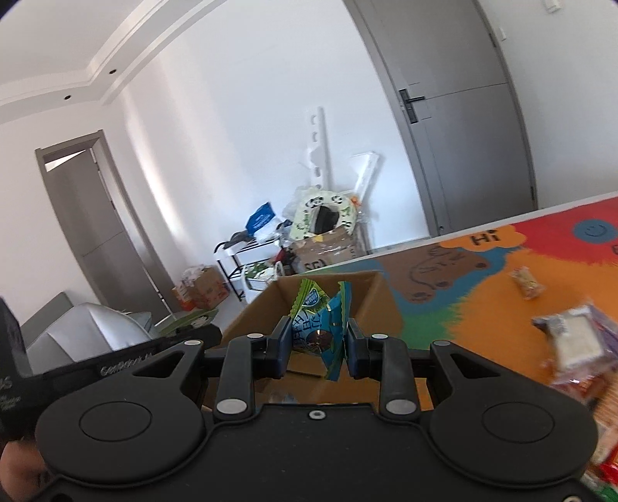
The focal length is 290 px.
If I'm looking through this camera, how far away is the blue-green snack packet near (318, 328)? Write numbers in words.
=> Twelve centimetres.
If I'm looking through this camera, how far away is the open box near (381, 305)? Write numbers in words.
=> Twenty-seven centimetres.
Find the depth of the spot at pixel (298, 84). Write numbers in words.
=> One hundred sixty-seven centimetres.
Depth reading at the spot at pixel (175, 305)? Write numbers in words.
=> Two hundred sixty-six centimetres.
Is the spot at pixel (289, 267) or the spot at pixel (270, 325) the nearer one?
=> The spot at pixel (270, 325).
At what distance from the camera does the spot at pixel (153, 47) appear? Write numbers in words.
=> One hundred sixty centimetres.
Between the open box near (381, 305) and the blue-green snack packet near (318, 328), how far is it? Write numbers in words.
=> Sixteen centimetres.
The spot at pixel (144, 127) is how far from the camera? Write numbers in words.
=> Two hundred six centimetres.
